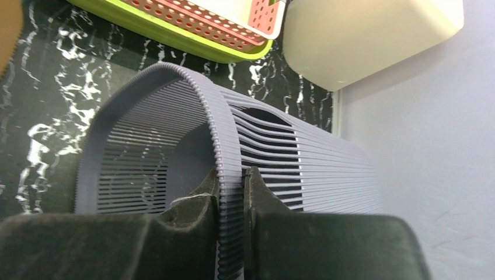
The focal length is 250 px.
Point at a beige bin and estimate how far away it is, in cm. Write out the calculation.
Position in the image: (349, 37)
Opposite edges: (283, 45), (433, 45)
Apparent span = 433 - 283 = 150 px
True span ≈ 27.7 cm
Depth = focal length * true span / apparent span = 250 * 27.7 / 150 = 46.2 cm
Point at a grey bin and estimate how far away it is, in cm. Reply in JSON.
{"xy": [175, 125], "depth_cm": 25.8}
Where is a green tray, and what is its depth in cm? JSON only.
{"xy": [124, 18], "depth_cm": 33.7}
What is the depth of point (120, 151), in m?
0.270
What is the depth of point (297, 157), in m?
0.183
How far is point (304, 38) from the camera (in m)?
0.512
